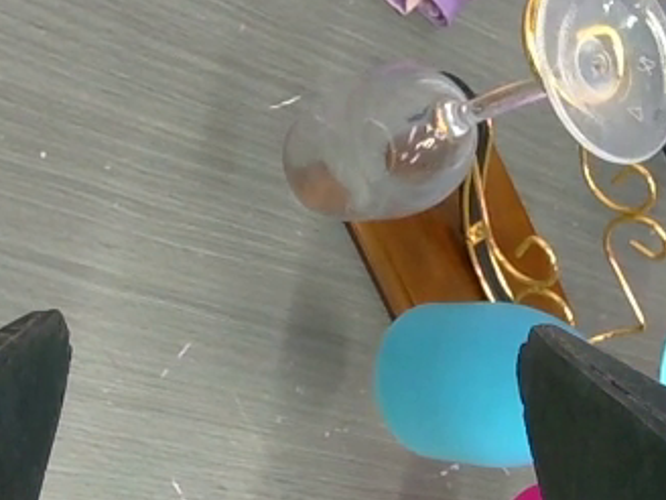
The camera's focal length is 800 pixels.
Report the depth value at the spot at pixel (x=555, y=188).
24.5 in
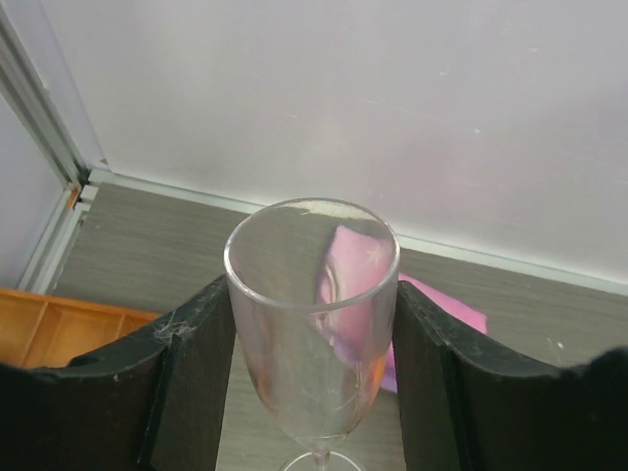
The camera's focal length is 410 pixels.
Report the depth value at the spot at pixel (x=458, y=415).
3.0 in
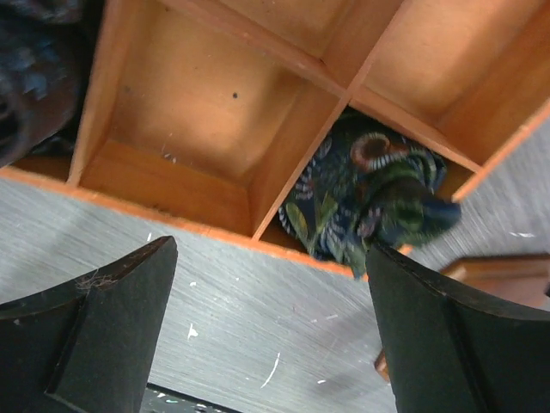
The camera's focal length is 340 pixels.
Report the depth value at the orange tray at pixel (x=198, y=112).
6.7 in
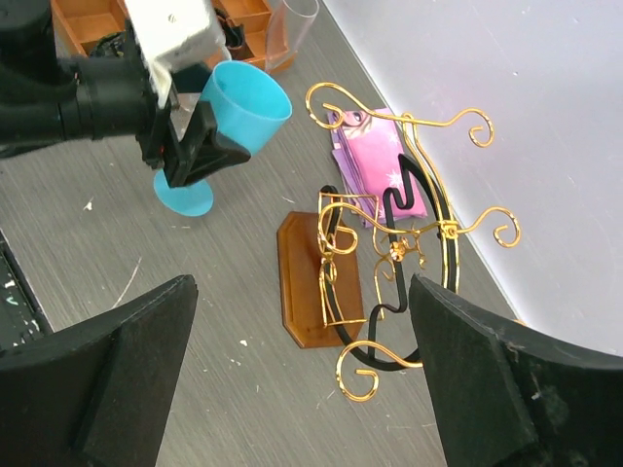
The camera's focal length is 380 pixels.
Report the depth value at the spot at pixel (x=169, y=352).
4.8 in
